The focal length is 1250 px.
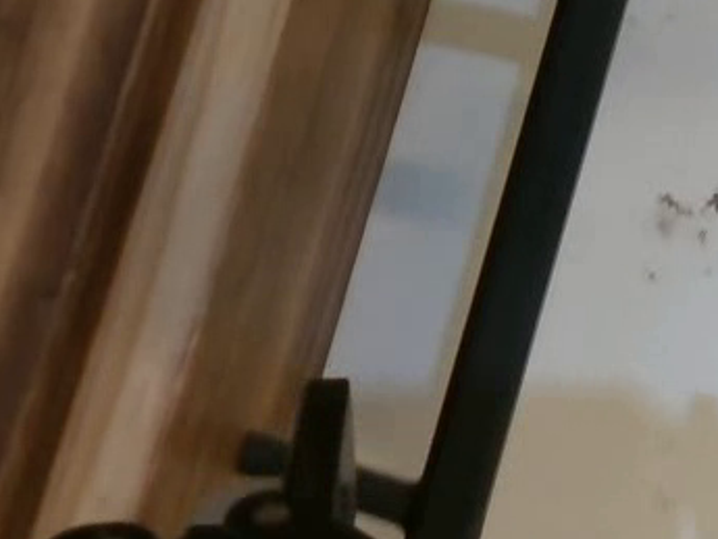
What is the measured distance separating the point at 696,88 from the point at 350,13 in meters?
0.11

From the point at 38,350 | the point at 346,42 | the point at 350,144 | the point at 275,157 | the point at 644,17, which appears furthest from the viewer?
the point at 644,17

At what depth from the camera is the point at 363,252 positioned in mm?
353

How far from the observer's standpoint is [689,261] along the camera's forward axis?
1.089 ft

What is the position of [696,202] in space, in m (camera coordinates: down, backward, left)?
(-0.018, -0.334, -0.090)

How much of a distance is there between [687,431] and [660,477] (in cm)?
1.4

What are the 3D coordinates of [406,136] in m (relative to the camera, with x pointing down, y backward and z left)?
(-0.038, -0.354, -0.014)

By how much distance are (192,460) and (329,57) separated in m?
0.09

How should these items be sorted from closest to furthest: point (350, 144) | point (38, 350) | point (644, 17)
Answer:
1. point (38, 350)
2. point (350, 144)
3. point (644, 17)

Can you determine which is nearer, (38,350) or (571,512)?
(38,350)

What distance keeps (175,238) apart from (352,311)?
122mm

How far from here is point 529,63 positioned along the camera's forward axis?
34.9cm

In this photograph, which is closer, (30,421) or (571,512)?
(30,421)

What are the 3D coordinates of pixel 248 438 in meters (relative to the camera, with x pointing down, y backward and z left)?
(0.038, -0.288, 0.025)

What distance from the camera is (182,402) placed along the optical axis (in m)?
0.24

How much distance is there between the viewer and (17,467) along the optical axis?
0.22 m

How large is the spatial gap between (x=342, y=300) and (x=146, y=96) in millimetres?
130

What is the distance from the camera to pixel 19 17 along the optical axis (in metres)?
0.23

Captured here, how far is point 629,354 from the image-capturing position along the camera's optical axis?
33.3 cm

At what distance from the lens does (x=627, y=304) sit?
1.098ft

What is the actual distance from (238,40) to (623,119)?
14.3 cm

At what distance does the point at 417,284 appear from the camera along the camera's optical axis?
34.9cm

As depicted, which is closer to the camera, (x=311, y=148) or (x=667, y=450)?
(x=311, y=148)
